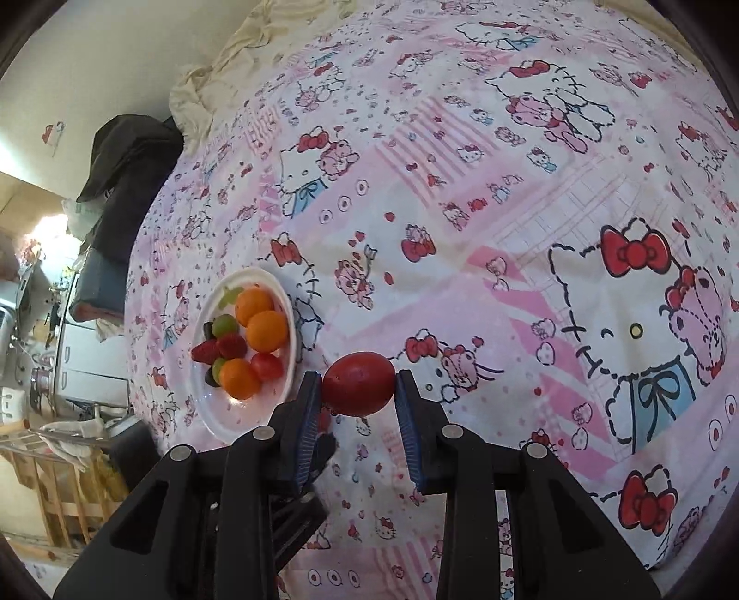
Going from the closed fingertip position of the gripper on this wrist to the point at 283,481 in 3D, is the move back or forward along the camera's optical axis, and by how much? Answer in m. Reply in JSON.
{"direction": "back", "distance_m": 0.065}

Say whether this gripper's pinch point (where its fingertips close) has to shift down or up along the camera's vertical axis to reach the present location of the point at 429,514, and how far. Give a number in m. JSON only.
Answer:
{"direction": "down", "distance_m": 0.097}

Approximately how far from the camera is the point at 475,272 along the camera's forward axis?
17.7 cm

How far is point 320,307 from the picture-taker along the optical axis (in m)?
0.257

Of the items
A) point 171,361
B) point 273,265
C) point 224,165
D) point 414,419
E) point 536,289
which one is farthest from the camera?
point 224,165

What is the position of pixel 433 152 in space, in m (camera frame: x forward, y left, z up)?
(0.205, -0.062, 0.128)

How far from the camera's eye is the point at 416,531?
141mm

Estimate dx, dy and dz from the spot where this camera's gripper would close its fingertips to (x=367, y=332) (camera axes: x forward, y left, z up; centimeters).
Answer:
(8.8, -0.6, 1.7)

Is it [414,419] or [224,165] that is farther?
[224,165]

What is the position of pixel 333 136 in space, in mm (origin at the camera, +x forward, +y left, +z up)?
(292, 29, 201)

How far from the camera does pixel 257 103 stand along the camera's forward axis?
487 millimetres

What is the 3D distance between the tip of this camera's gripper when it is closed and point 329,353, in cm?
10.5

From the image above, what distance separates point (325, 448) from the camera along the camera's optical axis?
0.639ft

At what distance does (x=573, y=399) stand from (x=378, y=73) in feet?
1.346

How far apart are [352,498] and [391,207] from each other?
0.236 metres

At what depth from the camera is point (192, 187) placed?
1.798ft

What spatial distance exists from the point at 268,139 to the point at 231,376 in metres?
0.364

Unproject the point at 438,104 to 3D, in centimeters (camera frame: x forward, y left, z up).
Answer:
(21.4, -7.7, 19.4)

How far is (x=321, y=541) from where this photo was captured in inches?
6.96

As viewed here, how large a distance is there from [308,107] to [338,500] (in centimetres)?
48.6

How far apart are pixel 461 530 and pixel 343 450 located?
0.181m

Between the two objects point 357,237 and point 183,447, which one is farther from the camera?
point 357,237

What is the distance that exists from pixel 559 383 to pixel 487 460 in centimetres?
9.8

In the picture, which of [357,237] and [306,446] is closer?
[306,446]

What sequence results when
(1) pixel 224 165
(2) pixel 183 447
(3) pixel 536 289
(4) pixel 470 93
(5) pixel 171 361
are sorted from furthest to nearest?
(1) pixel 224 165 > (5) pixel 171 361 > (4) pixel 470 93 > (3) pixel 536 289 > (2) pixel 183 447

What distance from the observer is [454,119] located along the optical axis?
20.0cm

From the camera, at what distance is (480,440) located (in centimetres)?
7.2
